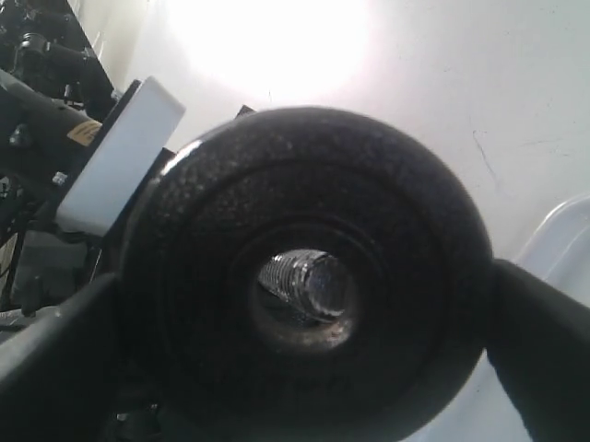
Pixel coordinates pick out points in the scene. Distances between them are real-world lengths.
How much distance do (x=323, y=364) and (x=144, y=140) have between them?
14.3cm

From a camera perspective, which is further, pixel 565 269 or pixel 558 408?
pixel 565 269

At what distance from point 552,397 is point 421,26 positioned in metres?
0.30

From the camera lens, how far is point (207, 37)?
0.63 metres

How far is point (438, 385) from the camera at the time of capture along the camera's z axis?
0.10 m

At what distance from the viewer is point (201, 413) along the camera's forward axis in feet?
0.31

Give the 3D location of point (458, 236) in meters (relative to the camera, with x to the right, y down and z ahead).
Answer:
(0.034, 0.007, 0.094)

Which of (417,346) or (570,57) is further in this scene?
(570,57)

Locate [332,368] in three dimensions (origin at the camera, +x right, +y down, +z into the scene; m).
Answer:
(0.008, 0.035, 0.096)

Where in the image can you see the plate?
(304, 184)

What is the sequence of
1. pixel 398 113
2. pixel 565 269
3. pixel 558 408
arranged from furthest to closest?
pixel 398 113
pixel 565 269
pixel 558 408

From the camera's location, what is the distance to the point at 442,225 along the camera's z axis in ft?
0.31

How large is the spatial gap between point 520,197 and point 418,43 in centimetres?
14.1

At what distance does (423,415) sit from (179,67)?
2.217 feet

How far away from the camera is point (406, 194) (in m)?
0.09

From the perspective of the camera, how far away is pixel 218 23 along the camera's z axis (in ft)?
2.01

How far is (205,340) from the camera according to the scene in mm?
95

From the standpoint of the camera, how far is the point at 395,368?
97 millimetres
